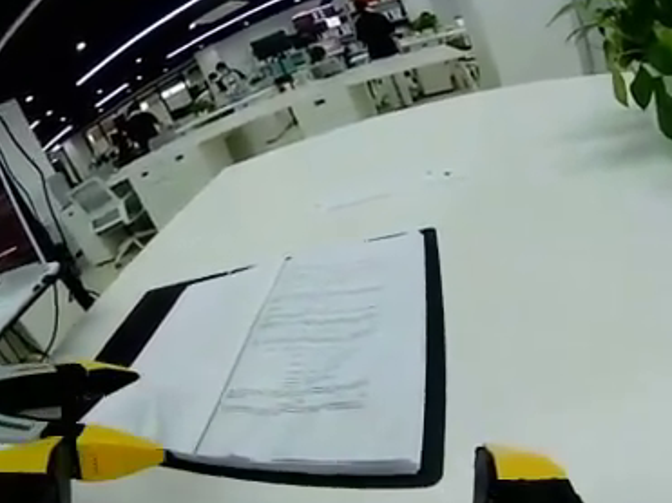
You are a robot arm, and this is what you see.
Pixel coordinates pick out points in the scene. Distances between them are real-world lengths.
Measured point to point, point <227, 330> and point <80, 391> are 8.4 in apart.
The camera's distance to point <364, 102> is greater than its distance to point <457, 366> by 99.3 in.
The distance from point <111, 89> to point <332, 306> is 250.6 in.
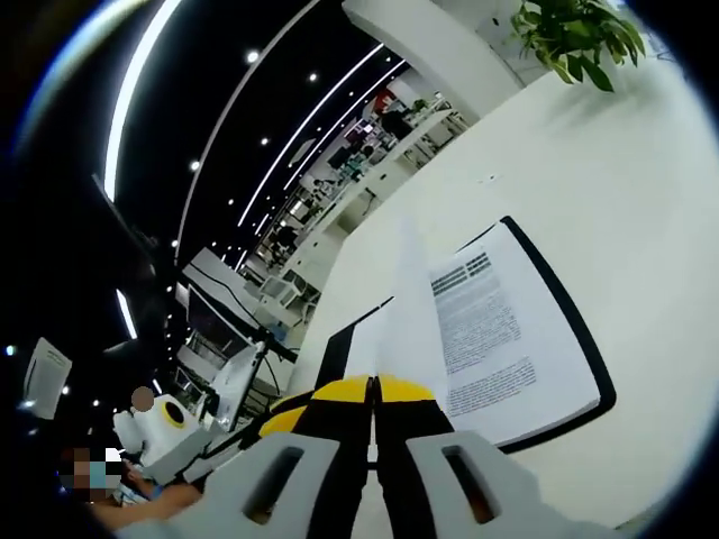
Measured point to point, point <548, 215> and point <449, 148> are 29.4 in apart.
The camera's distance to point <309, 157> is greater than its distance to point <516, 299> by 213.9 in.
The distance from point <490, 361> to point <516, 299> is 3.0 in.
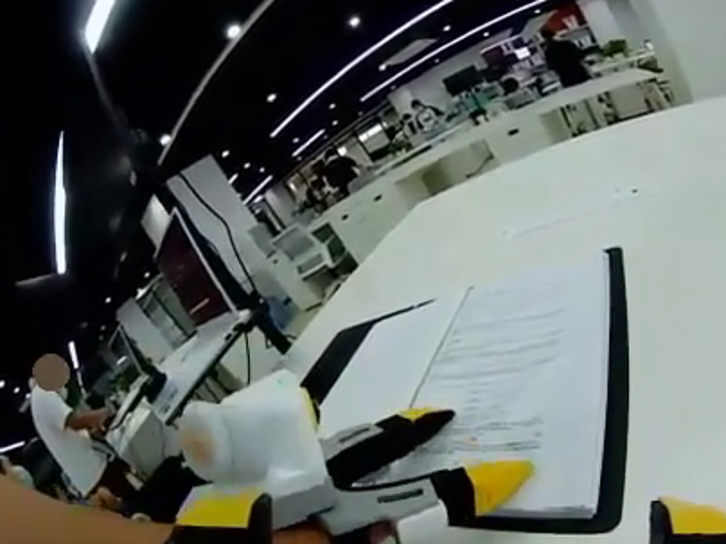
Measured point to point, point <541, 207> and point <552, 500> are 21.3 in apart.
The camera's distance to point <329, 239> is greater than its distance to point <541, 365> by 127.8 in.
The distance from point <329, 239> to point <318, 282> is 17.8 in.
